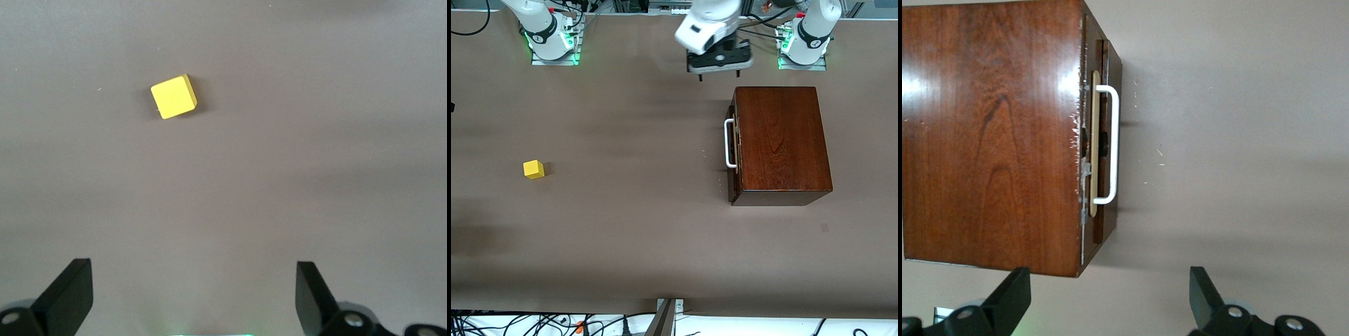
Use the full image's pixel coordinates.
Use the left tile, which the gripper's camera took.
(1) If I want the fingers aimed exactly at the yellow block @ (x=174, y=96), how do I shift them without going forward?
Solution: Left: 50 mm, up: 87 mm.
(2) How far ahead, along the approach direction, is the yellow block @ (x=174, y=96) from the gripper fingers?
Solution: 339 mm.
